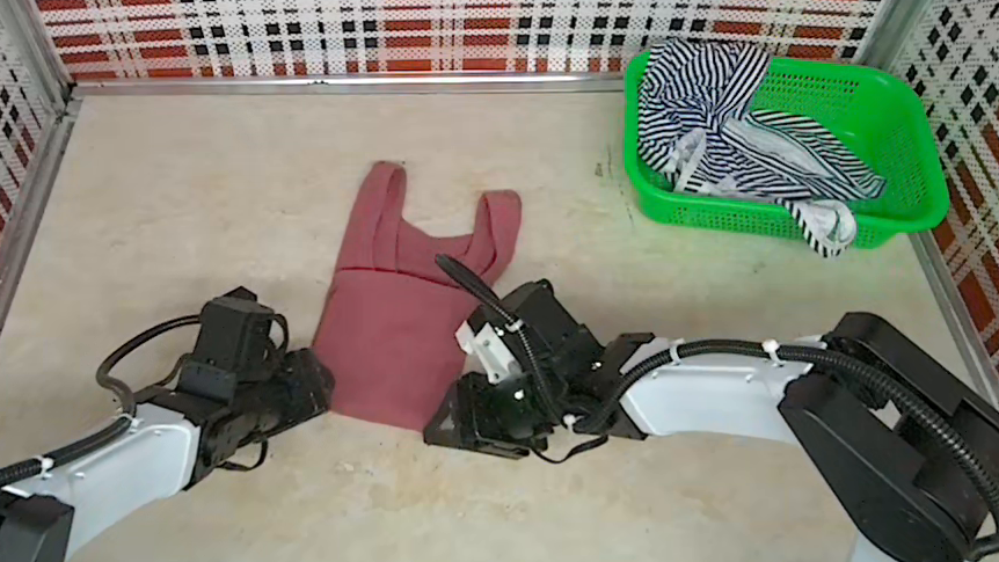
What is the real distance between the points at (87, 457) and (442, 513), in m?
0.426
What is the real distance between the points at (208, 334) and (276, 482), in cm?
24.0
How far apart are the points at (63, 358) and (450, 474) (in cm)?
46.4
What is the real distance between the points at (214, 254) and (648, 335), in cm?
57.1
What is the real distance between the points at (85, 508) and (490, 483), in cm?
47.1
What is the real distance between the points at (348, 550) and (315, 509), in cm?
5.1
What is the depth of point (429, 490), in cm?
86.8
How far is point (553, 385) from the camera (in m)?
0.734
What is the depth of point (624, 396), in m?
0.653
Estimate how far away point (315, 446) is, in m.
0.891
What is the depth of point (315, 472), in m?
0.882
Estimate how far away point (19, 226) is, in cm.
113.8
